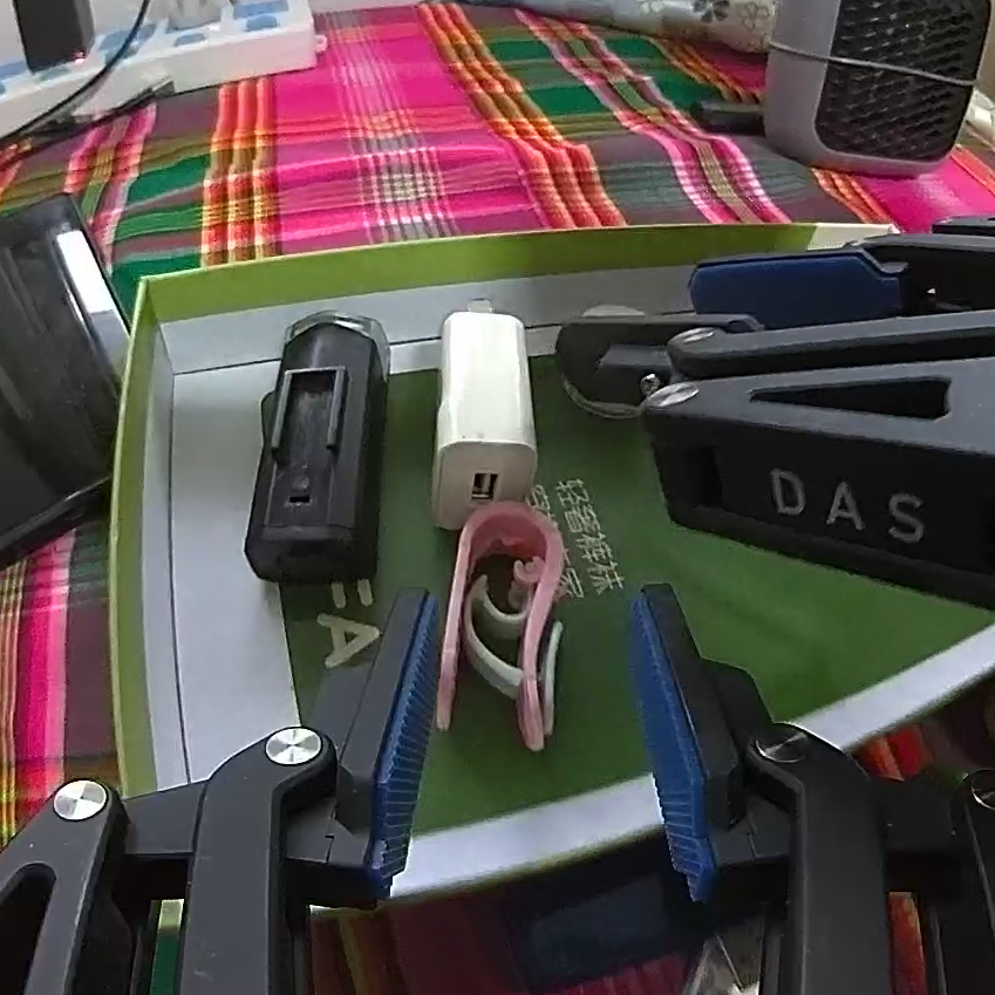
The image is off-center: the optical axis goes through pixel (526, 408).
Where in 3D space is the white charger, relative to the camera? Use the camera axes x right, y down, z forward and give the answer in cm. (-0.9, 0.3, 14.4)
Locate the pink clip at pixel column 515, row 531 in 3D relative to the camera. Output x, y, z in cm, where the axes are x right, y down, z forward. (-0.3, 2.3, 15.1)
